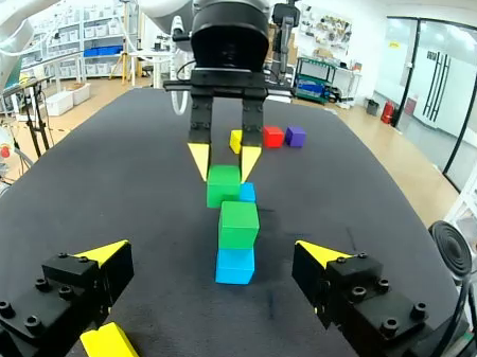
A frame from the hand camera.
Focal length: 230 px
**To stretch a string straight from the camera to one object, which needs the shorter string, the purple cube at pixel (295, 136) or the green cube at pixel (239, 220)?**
the green cube

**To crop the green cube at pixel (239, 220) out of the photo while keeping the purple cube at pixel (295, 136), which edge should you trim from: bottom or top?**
bottom

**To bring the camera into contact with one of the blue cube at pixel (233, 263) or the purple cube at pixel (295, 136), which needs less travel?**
the blue cube

